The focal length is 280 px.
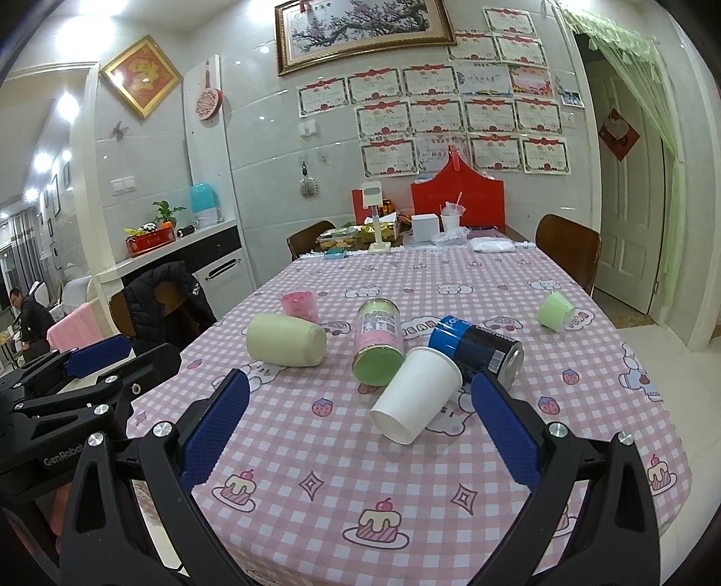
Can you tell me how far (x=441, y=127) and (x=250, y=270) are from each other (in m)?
1.422

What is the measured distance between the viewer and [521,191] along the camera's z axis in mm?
1168

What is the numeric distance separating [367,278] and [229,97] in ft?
5.111

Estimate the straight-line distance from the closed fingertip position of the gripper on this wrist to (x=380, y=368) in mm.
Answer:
209

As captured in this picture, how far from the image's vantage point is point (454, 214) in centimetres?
94.6

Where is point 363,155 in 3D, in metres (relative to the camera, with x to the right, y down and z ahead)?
(0.017, -0.700, 1.297)

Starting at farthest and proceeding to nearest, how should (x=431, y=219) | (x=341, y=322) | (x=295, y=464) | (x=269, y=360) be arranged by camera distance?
(x=431, y=219)
(x=341, y=322)
(x=269, y=360)
(x=295, y=464)

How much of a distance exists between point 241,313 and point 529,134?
1463mm

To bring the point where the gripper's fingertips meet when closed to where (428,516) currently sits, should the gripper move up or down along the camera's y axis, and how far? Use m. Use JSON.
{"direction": "down", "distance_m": 0.154}

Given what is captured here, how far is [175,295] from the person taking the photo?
1.033 meters

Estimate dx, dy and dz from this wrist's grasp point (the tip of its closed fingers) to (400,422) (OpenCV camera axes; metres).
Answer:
(0.036, 0.081, 0.105)

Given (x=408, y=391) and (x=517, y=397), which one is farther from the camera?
(x=517, y=397)

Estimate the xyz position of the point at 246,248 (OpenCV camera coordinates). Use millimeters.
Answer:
(-740, -291, 1690)

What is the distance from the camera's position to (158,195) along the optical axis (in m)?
1.270

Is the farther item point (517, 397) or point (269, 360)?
point (269, 360)

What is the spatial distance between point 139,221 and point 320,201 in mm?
1065

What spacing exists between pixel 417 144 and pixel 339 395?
49.68 inches

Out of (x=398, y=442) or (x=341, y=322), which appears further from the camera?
(x=341, y=322)

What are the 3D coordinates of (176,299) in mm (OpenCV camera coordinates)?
(-814, 26, 1041)

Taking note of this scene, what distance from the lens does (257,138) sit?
1.368 meters

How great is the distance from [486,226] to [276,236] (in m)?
1.168

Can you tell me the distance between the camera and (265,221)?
5.192 feet

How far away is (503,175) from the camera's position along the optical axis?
1.163 meters

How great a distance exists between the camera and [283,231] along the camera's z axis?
158.1cm

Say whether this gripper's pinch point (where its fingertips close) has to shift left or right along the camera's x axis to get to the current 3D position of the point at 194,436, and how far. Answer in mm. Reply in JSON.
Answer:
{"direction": "left", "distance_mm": 52}

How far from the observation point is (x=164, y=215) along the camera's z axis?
1.258 metres

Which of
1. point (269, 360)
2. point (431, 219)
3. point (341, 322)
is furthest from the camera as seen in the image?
point (431, 219)
